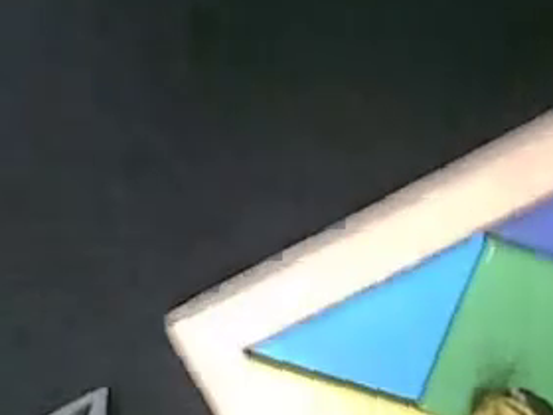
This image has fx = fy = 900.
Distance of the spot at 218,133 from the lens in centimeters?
Somewhere near 16.8 cm.
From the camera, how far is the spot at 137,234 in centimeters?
The spot at 137,234 sits about 17.2 cm away.
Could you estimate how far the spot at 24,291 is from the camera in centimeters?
Looks like 17.4 cm.
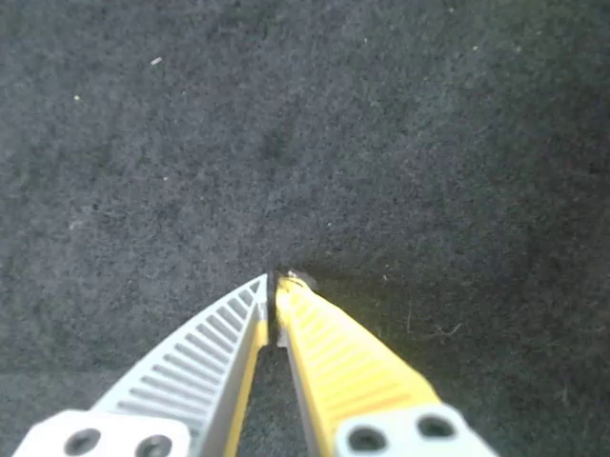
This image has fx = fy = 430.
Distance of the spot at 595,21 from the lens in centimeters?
Somewhere near 11.0 cm.
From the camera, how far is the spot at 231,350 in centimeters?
The spot at 231,350 sits about 9.3 cm away.
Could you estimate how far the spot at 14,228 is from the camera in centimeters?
Looks like 12.8 cm.
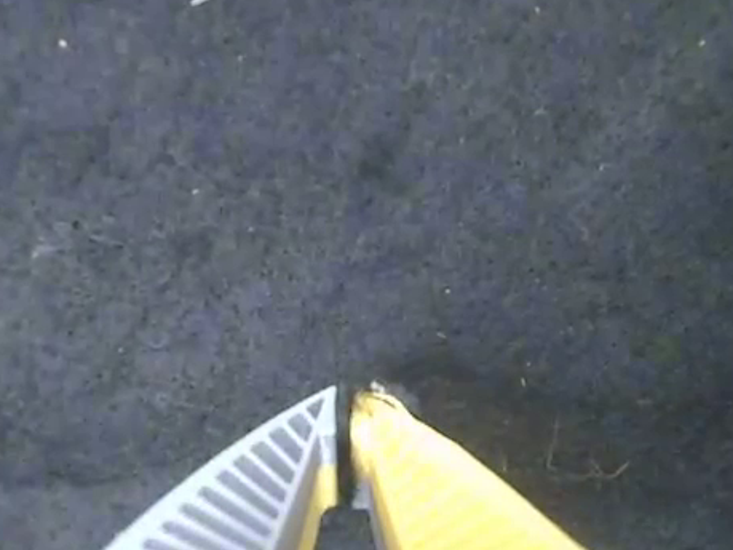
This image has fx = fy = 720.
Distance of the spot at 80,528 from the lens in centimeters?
Somewhere near 14.1 cm.
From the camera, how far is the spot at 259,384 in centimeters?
The spot at 259,384 sits about 13.4 cm away.
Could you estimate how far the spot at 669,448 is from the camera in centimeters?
Looks like 13.4 cm.
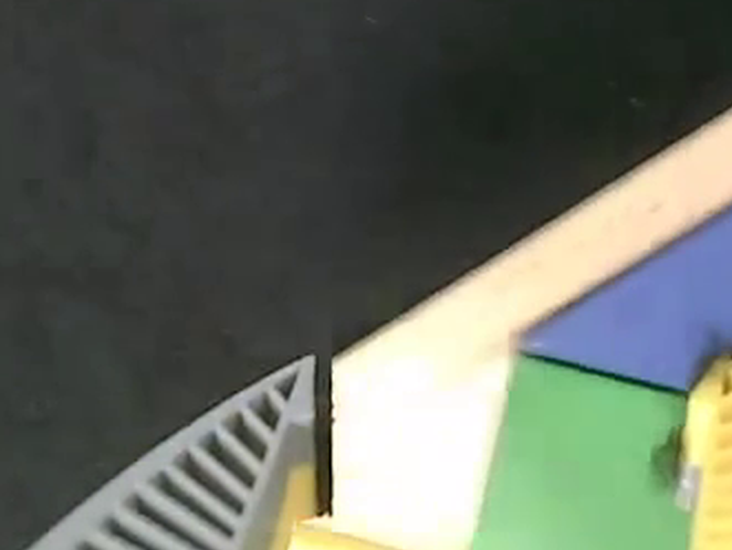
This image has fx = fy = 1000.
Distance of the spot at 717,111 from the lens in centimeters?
Somewhere near 14.5 cm.
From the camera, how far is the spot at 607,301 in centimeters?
The spot at 607,301 sits about 14.5 cm away.
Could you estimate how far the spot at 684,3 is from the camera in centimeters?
Looks like 14.4 cm.
